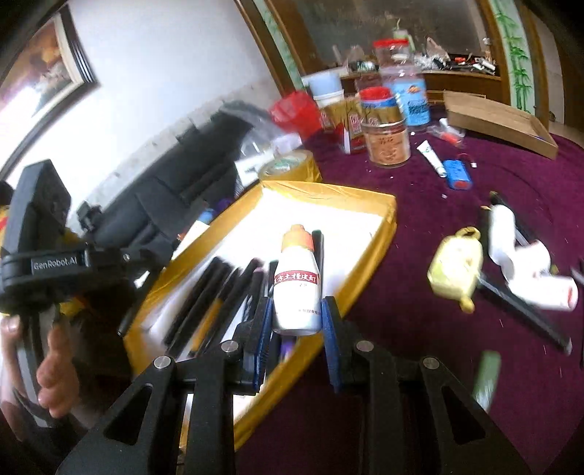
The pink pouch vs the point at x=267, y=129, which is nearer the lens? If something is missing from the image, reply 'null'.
null

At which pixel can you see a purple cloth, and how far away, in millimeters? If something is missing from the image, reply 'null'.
x=419, y=346, 156 millimeters

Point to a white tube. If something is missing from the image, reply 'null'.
x=431, y=154

